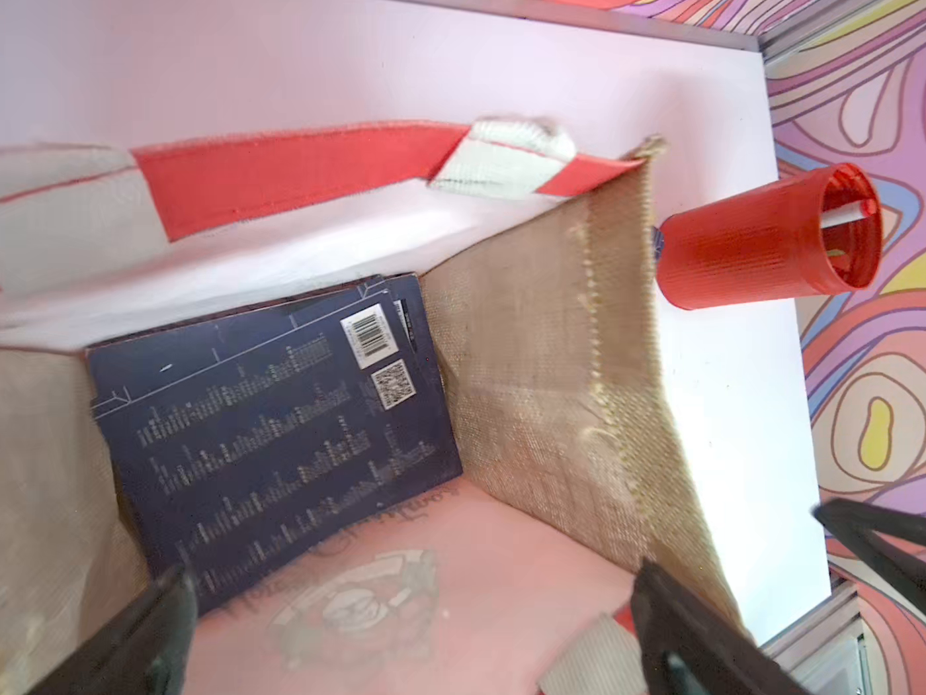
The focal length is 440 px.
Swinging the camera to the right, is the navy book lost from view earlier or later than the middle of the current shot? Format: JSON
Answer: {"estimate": "earlier"}
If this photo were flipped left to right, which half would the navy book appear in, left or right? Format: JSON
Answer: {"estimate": "right"}
